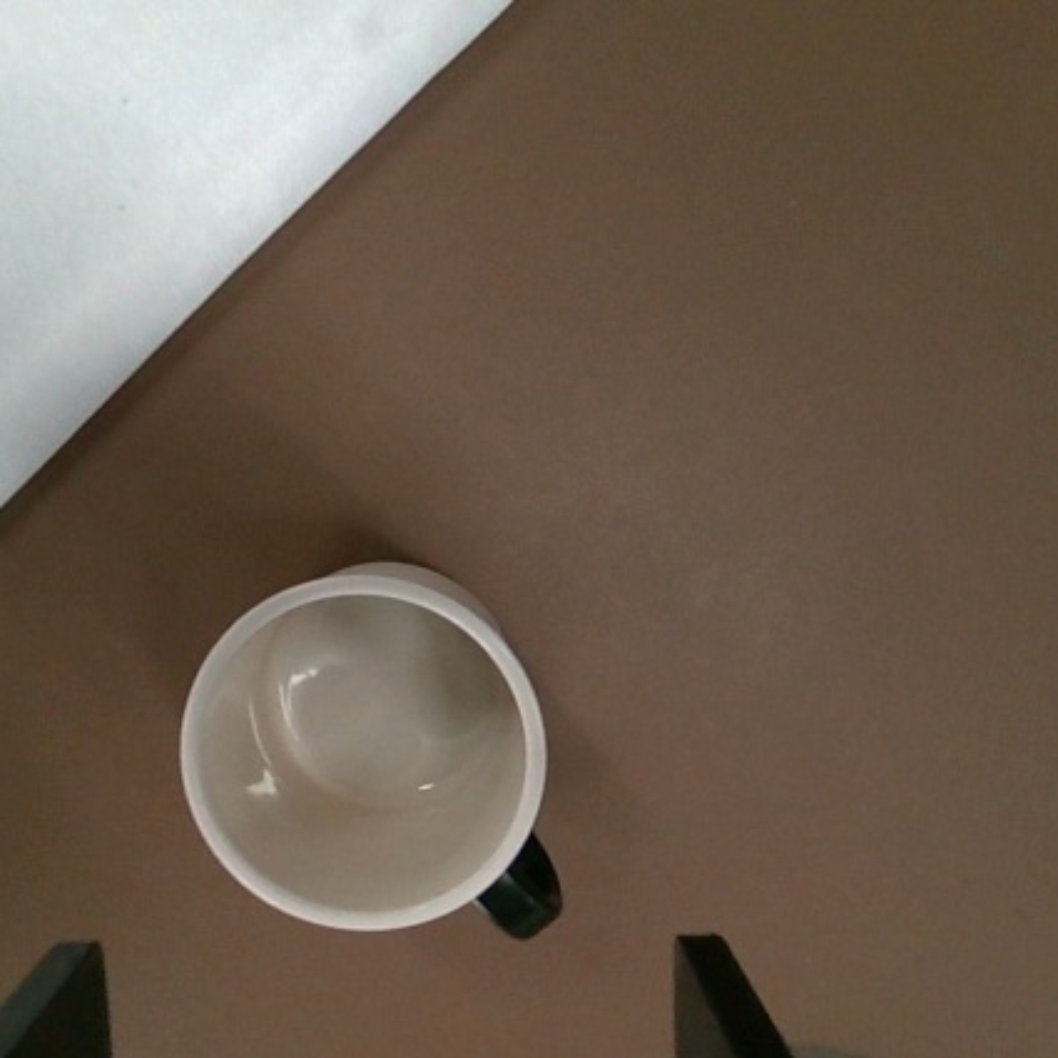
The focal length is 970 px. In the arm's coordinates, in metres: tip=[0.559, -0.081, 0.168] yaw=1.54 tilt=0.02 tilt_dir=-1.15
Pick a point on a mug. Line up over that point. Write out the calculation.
Mug: at (362, 745)
Spot straight below the gripper: (431, 711)
Error right in the image ≈ -0.024 m
Error up in the image ≈ -0.012 m
Image right, in the arm's axes = (cos(yaw), sin(yaw)) = (cos(1.54), sin(1.54)) = (0.031, 1.000)
Image up, in the arm's axes = (-sin(yaw), cos(yaw)) = (-1.000, 0.031)
Move = error right × image right + error up × image up = -0.024 × (0.031, 1.000) + (-0.012) × (-1.000, 0.031) = (0.011, -0.024) m
New position = tip + move = (0.559, -0.081) + (0.011, -0.024) = (0.570, -0.105) m
Length of the move = √(0.011² + (-0.024)²) = 0.026 m
Lined up before moving (within 0.02 m)? 0.026 ≥ 0.02, so no
